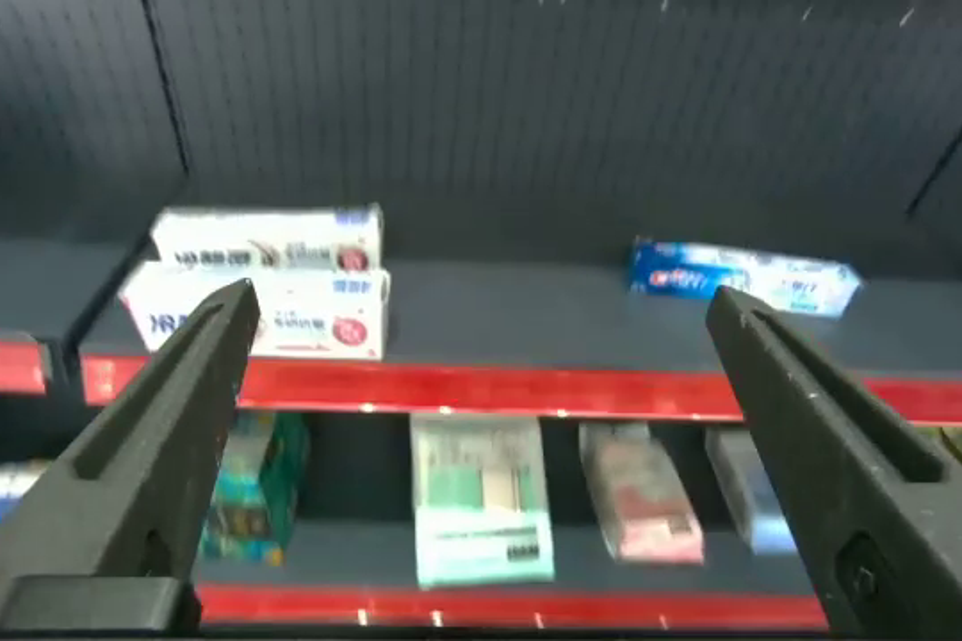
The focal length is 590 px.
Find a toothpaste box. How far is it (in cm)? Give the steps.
Pixel: (806, 285)
Edge pixels: (631, 262), (853, 292)
Span in the image = sqrt((853 - 631)^2 + (292 - 262)^2) = 224 px
Real span ≈ 19.2 cm
Depth = focal length * real span / span in the image = 590 * 19.2 / 224 = 50.6 cm
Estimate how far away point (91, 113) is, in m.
0.659
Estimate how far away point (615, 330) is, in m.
0.505
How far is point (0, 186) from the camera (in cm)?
65.0
